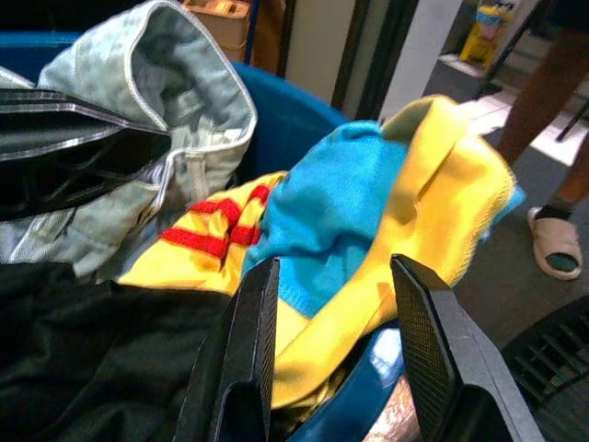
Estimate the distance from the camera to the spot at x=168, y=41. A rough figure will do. 247 mm
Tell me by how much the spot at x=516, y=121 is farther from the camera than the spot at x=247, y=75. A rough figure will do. 744 mm
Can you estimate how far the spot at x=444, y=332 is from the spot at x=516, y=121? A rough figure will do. 1143 mm
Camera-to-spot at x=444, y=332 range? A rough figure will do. 76 mm
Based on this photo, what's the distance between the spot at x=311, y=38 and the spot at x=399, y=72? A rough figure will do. 268 mm
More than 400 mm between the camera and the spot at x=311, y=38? yes
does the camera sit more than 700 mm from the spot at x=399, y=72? yes
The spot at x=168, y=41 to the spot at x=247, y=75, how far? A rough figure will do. 56 mm
